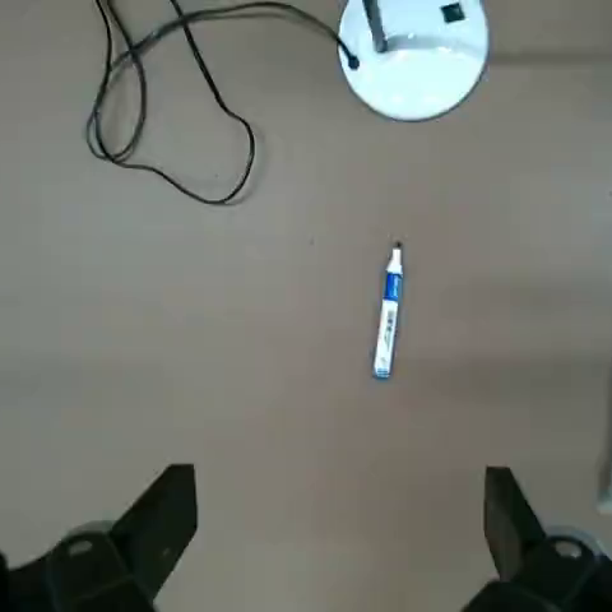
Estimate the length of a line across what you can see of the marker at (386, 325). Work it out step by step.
Actual span ≈ 13.6 cm
Opposite edges: (380, 378), (398, 243)
Span in the image = √((398 - 380)² + (378 - 243)²) = 136 px
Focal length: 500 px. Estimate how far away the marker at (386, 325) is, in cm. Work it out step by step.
Distance = focal length × actual span / span in the image = 500 × 13.6 / 136 = 50.0 cm
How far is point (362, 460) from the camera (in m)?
0.517
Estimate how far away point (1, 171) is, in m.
0.487
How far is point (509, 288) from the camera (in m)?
0.495
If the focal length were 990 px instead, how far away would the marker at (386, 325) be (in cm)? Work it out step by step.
Distance = focal length × actual span / span in the image = 990 × 13.6 / 136 = 99.0 cm
